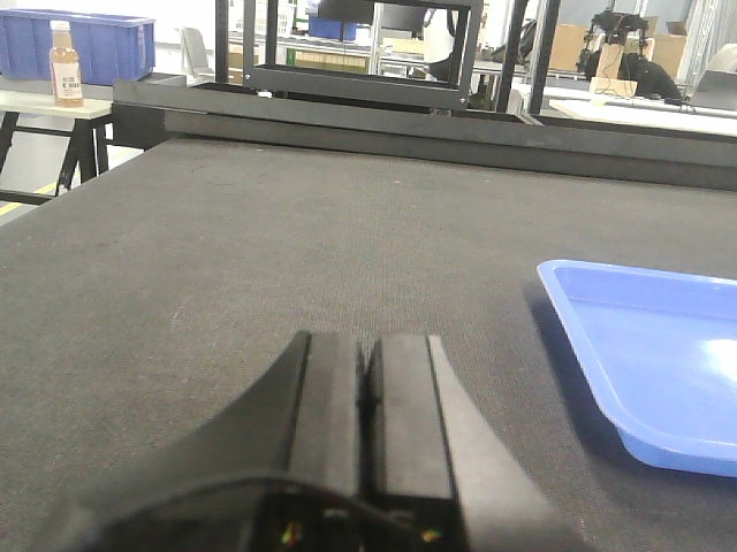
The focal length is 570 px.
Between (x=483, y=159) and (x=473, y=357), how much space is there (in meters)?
0.608

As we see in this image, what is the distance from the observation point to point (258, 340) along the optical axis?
414 mm

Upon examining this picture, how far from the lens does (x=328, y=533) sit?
0.232ft

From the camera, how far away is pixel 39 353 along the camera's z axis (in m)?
0.373

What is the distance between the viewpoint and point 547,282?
49.4 centimetres

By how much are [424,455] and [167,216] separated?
0.605m

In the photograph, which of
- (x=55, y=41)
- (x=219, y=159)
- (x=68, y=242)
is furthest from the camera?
(x=55, y=41)

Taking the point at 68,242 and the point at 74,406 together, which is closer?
the point at 74,406

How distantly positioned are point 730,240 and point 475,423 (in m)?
0.793

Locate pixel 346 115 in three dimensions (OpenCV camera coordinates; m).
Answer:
(-0.016, -0.234, 0.982)

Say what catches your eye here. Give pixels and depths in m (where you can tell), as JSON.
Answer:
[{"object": "deep dark-blue plastic storage bin", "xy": [81, 47]}, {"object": "small orange-brown bottle", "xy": [65, 68], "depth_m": 1.297}, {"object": "tray", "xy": [656, 368], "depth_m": 0.433}]

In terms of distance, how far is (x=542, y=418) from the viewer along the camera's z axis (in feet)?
1.183

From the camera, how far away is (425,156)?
978mm

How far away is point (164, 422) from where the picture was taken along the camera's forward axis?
1.059ft

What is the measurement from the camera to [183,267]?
52.0cm

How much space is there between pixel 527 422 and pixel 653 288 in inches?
9.25

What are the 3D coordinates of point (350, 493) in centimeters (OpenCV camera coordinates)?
(-0.1, 3.0, 7.0)

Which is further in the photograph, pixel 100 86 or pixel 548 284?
pixel 100 86
